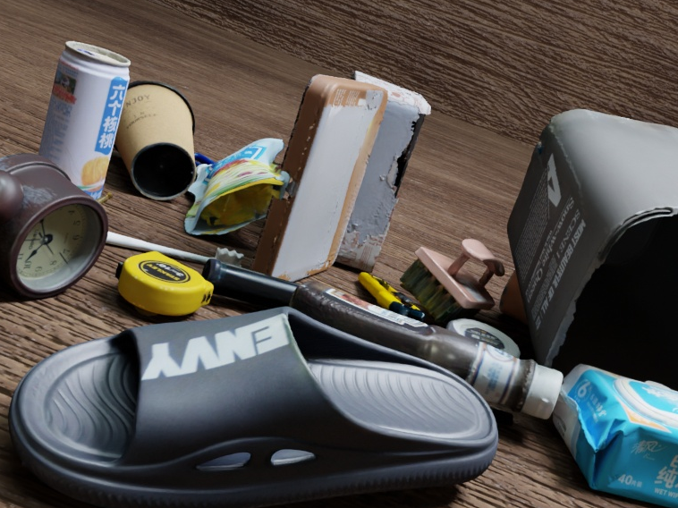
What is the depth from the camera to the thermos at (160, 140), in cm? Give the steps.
Edges: (155, 82), (155, 200)
Physical size parallel to the image plane ~ 11.9 cm
Size in the image = 200 - 82 = 118 px
Focal length ~ 820 px
Distance = focal length * physical size / size in the image = 820 * 11.9 / 118 = 82.7 cm
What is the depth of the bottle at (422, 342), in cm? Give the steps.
Edges: (291, 302), (557, 400)
Physical size parallel to the image plane ~ 20.2 cm
Size in the image = sqrt((557 - 291)**2 + (400 - 302)**2) = 283 px
Distance = focal length * physical size / size in the image = 820 * 20.2 / 283 = 58.5 cm
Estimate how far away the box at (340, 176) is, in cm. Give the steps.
Edges: (368, 74), (295, 280)
Physical size parallel to the image plane ~ 20.2 cm
Size in the image = sqrt((368 - 295)**2 + (280 - 74)**2) = 219 px
Distance = focal length * physical size / size in the image = 820 * 20.2 / 219 = 75.6 cm
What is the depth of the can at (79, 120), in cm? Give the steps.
Edges: (104, 48), (73, 183)
Physical size parallel to the image plane ~ 11.1 cm
Size in the image = sqrt((104 - 73)**2 + (183 - 48)**2) = 139 px
Distance = focal length * physical size / size in the image = 820 * 11.1 / 139 = 65.5 cm
